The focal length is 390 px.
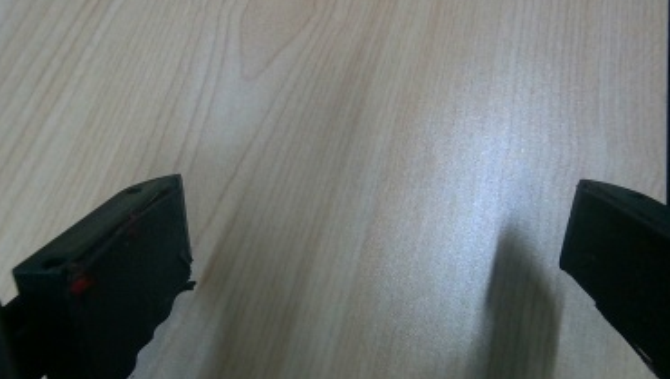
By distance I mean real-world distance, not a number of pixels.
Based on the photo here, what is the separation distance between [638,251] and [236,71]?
4.40 inches

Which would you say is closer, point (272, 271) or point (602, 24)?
point (272, 271)

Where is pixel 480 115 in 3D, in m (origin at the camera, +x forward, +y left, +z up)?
(0.120, -0.045, 0.023)

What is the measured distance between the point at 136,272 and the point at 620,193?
0.091 m

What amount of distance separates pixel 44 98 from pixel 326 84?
8.8 cm

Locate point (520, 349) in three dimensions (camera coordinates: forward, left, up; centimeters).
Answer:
(9.9, -4.7, -4.0)

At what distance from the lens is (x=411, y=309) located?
10.2cm

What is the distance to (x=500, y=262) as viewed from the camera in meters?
0.106

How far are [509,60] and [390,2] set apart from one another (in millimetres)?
44

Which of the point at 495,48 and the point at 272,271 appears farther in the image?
the point at 495,48

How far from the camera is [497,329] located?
0.330ft

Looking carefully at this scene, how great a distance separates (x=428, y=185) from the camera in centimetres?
11.2

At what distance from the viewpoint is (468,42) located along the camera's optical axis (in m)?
0.128

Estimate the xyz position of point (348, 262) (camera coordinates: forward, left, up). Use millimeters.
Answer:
(106, -4, -19)

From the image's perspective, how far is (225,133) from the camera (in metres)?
0.117

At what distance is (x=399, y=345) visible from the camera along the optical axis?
9.9cm

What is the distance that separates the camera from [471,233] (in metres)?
0.108

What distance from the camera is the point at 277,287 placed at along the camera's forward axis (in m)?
0.104

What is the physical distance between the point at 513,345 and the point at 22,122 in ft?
0.503

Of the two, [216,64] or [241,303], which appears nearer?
[241,303]

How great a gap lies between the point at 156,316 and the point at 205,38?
91 mm
